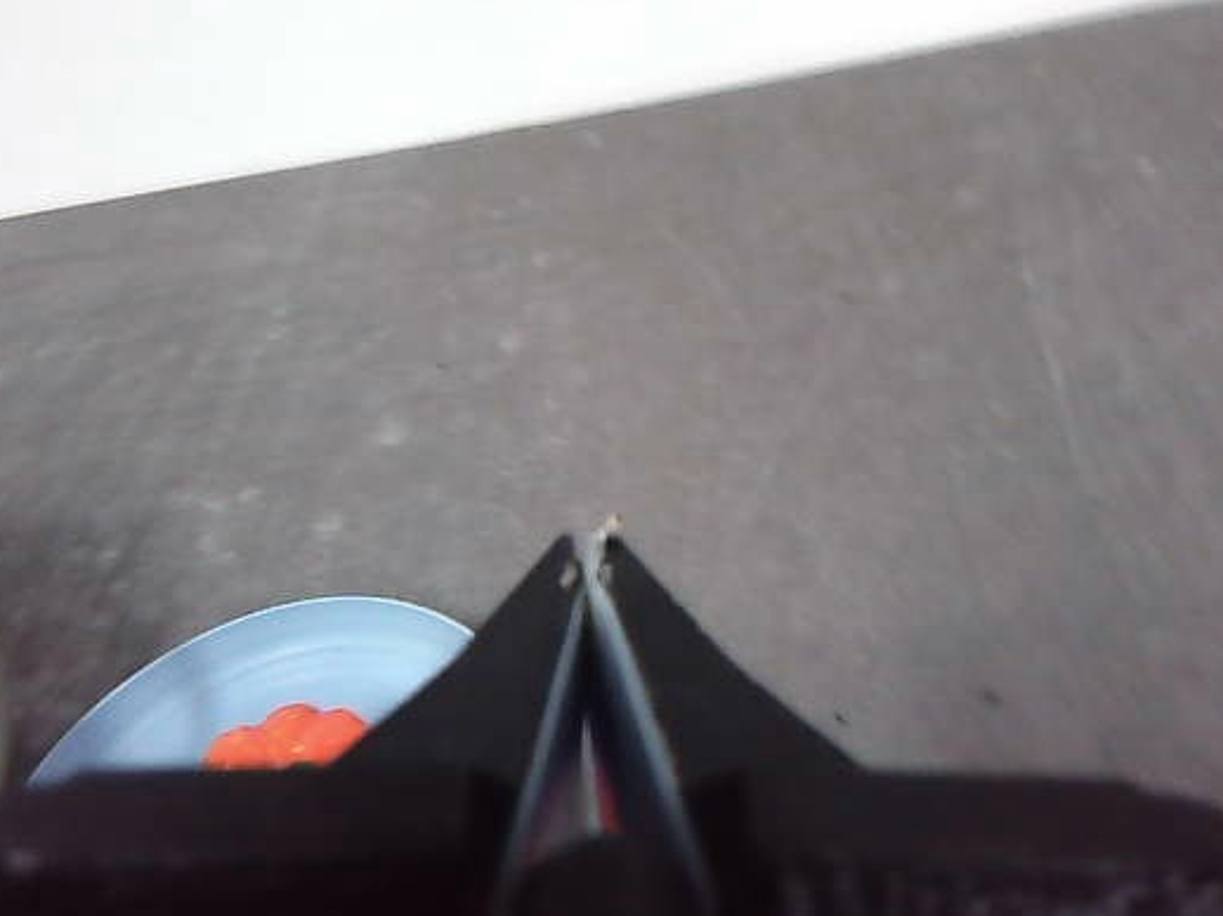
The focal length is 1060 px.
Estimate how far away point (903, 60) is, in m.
0.775
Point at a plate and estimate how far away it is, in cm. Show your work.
Location: (357, 655)
Edge pixels: (74, 726), (466, 629)
Span in pixels = √((466 - 74)² + (726 - 629)²) = 404 px
Real span ≈ 15.1 cm
Distance = focal length · real span / span in pixels = 1060 · 15.1 / 404 = 39.6 cm
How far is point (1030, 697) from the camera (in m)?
0.372
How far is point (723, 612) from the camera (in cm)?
42.3
